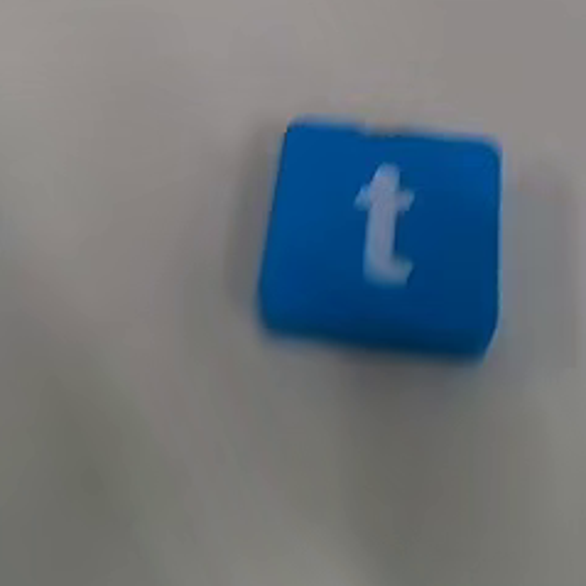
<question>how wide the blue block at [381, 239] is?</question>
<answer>0.032 m</answer>
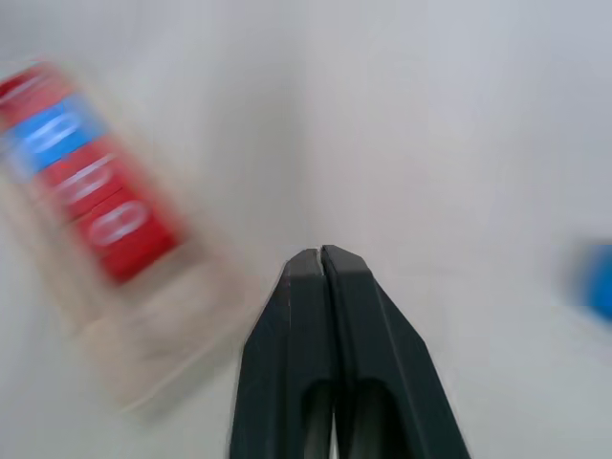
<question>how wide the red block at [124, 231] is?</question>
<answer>0.030 m</answer>
